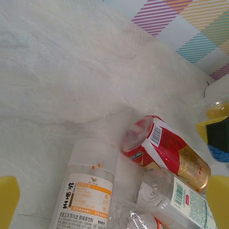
> Is the red-and-gold label at (166,148) farther from the camera than the point at (227,214)? (yes/no)
yes
> Which is farther from the spot the photo was taken from, the point at (4,216) or the point at (18,71)?
point at (18,71)
> Work out how far the point at (133,180) is from the camera's viewpoint. [inches] Leave out the unit.
11.3
> What's the depth to the point at (55,115) in inches? Leave out the unit.
10.0
> What's the camera's distance to the point at (10,30) in inches? Leave out the unit.
10.6
> how far apart the point at (4,216) and the red-and-gold label at (166,148)
[inches] Leave out the unit.
8.6
> Report the depth value at the point at (55,140). [inches] Leave out the unit.
9.5
